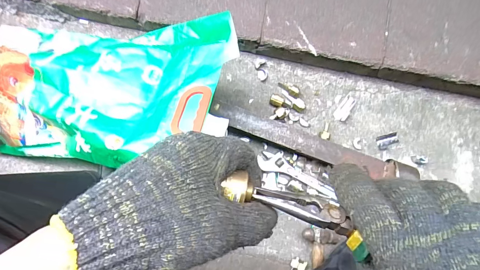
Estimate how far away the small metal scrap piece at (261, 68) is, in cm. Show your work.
Opposite edges: (260, 59), (262, 81)
Physical span ≈ 5.7 cm
Apparent span = √((262 - 260)² + (81 - 59)²) = 22 px
Focal length ≈ 300 px
Distance from the camera = focal length · physical span / apparent span = 300 · 5.7 / 22 = 77.7 cm
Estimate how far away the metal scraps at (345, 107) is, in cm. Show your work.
Opposite edges: (350, 93), (334, 120)
Physical span ≈ 7.5 cm
Apparent span = √((350 - 334)² + (120 - 93)²) = 31 px
Distance from the camera = focal length · physical span / apparent span = 300 · 7.5 / 31 = 72.6 cm
